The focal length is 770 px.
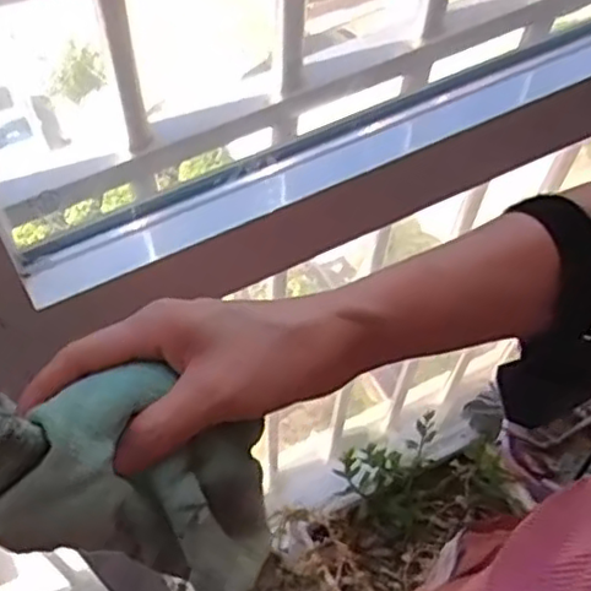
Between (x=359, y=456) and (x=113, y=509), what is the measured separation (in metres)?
0.78

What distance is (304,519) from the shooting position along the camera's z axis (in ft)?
3.61

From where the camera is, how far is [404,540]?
1.13 metres

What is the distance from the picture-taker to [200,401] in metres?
0.34

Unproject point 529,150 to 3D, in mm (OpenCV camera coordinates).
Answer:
(164, -104, 577)

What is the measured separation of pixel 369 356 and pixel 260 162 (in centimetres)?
17.3

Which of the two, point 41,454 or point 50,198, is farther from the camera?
point 50,198

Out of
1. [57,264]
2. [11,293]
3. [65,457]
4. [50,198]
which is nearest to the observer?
[65,457]

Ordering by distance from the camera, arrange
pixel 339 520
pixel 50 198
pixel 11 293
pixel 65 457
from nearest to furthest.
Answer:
pixel 65 457, pixel 11 293, pixel 50 198, pixel 339 520

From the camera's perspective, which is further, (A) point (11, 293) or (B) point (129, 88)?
(B) point (129, 88)

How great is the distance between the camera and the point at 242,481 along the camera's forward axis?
14.68 inches

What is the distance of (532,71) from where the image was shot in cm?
54.4

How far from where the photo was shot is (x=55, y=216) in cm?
51.7

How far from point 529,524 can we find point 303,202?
0.23m

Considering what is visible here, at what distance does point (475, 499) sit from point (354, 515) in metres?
0.17

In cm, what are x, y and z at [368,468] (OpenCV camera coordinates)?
(10.0, 24.8, 111.4)

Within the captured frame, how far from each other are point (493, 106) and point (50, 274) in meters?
0.31

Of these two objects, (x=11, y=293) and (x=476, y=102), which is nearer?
(x=11, y=293)

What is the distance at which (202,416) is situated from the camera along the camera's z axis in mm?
344

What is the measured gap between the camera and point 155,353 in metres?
0.36

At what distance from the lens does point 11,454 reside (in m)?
0.32

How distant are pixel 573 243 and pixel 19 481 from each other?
284mm

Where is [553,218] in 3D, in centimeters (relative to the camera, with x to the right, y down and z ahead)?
(12.4, -3.7, 39.5)
